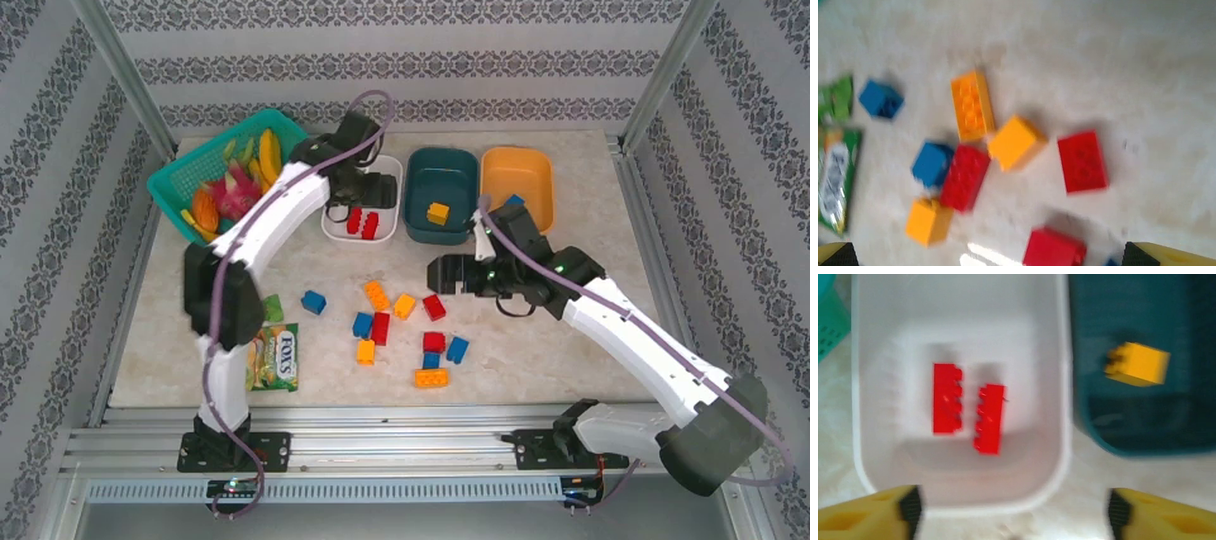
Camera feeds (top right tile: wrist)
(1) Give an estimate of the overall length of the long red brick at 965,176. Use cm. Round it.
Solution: Roughly 7 centimeters.
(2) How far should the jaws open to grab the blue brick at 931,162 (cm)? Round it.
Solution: About 4 centimeters, judging by the image.
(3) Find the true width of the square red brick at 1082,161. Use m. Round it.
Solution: It's about 0.03 meters across.
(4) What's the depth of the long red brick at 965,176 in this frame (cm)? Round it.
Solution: The camera is 30 centimeters from the long red brick at 965,176.
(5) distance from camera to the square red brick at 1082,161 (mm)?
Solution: I'd say 250 millimeters.
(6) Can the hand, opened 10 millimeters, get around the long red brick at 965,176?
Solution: nope
